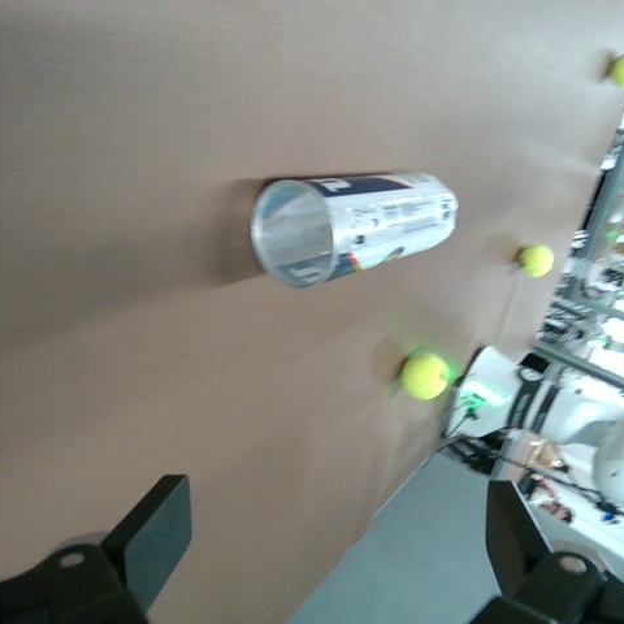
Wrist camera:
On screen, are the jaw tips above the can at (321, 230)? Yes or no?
no

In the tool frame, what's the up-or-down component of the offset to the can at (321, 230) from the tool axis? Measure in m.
up: 0.106 m

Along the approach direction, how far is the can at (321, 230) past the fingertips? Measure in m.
0.195 m

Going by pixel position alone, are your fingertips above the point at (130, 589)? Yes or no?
yes

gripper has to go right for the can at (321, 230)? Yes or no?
no

